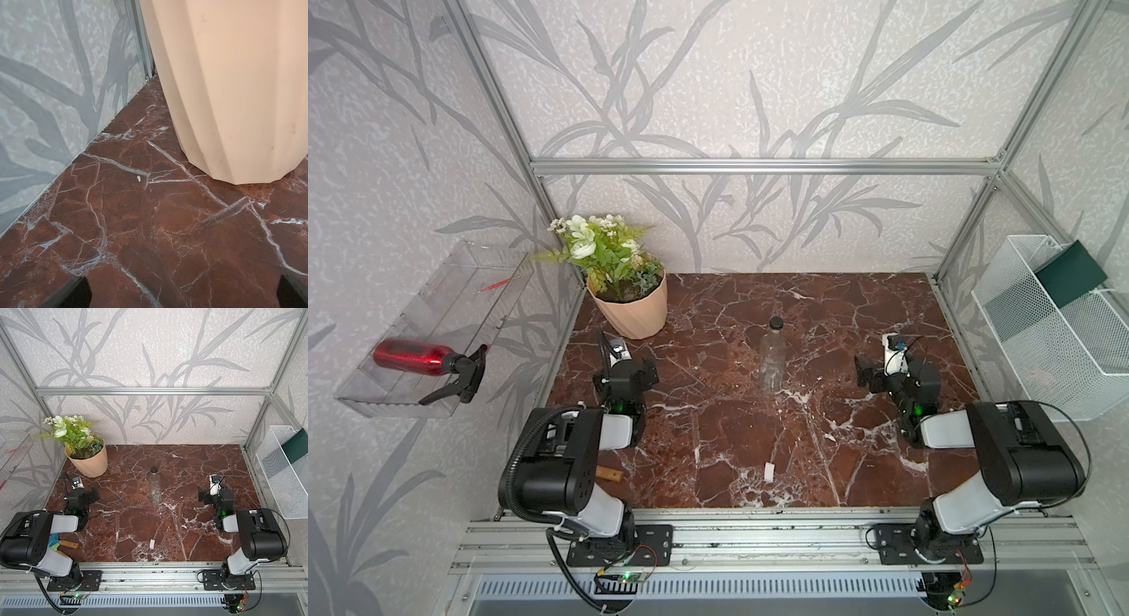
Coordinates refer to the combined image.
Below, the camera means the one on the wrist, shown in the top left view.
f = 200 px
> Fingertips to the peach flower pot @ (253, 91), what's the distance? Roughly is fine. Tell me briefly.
Distance from the fingertips to the peach flower pot @ (253, 91): 4in.
